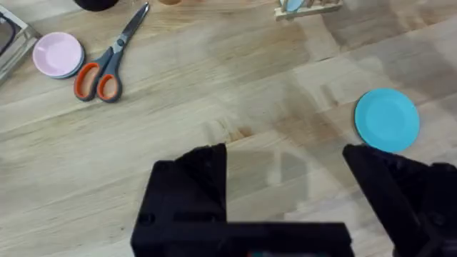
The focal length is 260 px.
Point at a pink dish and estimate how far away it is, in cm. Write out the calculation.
Pixel: (56, 55)
Edges: (38, 41), (79, 69)
Apparent size = √((79 − 38)² + (69 − 41)²) = 50 px
Real size ≈ 8.6 cm
Distance = focal length × real size ÷ apparent size = 260 × 8.6 ÷ 50 = 44.7 cm
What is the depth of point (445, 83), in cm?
47.9
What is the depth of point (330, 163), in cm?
44.6
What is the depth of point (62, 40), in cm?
44.7
